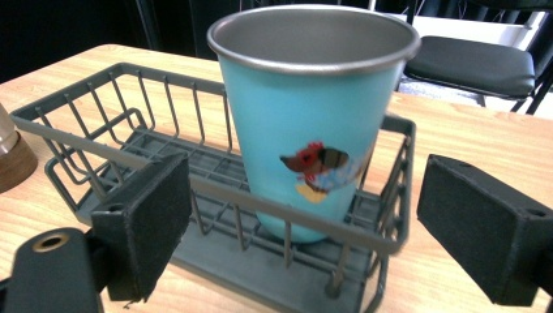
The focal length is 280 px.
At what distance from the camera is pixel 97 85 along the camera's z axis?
0.711 ft

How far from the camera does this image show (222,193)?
0.424 feet

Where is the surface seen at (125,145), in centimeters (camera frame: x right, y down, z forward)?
(-13.1, -0.9, 24.7)

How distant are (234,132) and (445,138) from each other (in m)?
0.244

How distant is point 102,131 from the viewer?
23.3 centimetres

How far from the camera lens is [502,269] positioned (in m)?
0.063

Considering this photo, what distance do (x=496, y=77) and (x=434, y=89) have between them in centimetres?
86.0

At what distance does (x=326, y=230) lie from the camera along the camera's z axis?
11.4cm

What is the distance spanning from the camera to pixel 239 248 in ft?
0.636

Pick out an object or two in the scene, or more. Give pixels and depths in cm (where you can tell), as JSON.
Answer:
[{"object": "dark wire basket", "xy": [98, 131]}, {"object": "teal metal cup", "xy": [313, 124], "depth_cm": 10.5}]

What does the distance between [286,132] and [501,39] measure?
1825 mm

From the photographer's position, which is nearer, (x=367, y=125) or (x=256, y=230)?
(x=367, y=125)

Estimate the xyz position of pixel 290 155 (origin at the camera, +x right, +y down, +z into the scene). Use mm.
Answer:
(6, 0, 117)

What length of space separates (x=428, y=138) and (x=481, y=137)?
64mm

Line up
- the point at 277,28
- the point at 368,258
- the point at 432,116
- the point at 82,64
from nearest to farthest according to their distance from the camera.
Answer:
the point at 277,28 → the point at 368,258 → the point at 432,116 → the point at 82,64

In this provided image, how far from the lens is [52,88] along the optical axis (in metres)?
0.421

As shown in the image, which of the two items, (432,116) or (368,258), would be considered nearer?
(368,258)

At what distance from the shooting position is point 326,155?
11.6 centimetres
